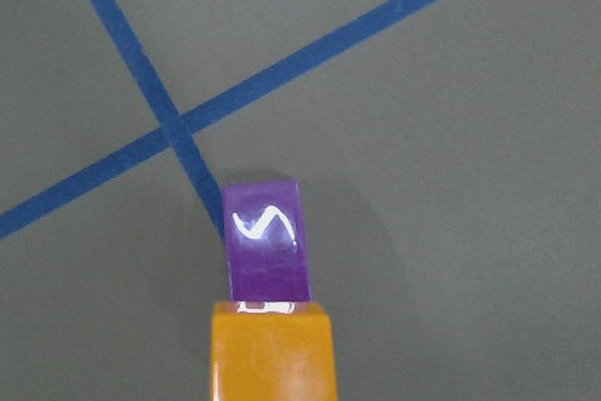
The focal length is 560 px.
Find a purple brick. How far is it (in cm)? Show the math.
Position in the image: (264, 239)
Endpoints: (225, 247), (305, 239)
Apparent size = sqrt((305 - 225)^2 + (247 - 239)^2) = 80 px
True size ≈ 3.1 cm
Depth = focal length * true size / apparent size = 560 * 3.1 / 80 = 21.7 cm
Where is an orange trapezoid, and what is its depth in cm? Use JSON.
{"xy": [272, 382], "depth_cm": 14.7}
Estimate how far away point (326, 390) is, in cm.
14.6
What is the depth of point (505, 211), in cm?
24.1
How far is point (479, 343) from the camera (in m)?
0.24
